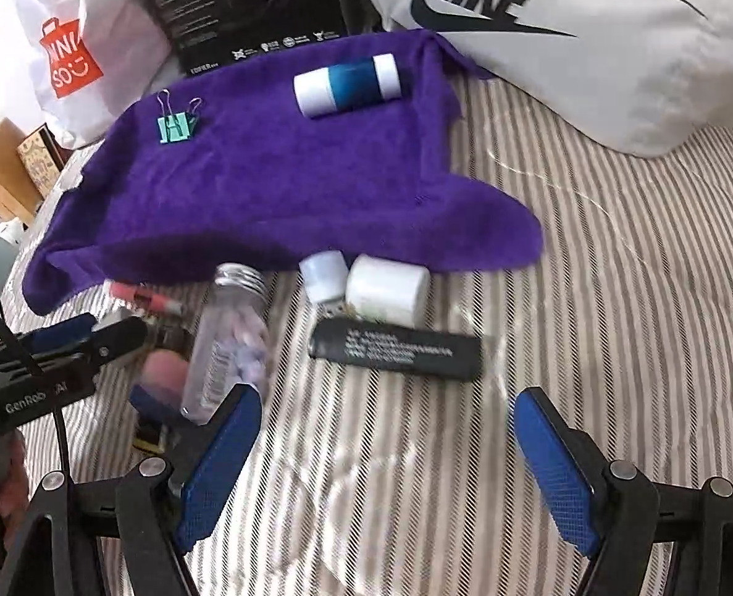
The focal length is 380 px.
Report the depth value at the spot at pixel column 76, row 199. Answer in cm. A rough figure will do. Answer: The camera is 27 cm from the spot at pixel column 76, row 199.
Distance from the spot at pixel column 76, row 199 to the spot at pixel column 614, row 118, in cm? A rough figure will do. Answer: Around 44 cm, point to point.
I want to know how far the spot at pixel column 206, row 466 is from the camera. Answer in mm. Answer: About 76 mm from the camera.
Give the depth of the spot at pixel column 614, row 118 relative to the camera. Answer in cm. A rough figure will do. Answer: Close to 18 cm.
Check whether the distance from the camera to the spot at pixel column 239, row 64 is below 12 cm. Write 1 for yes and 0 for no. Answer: 0
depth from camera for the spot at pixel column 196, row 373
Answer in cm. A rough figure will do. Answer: About 16 cm.
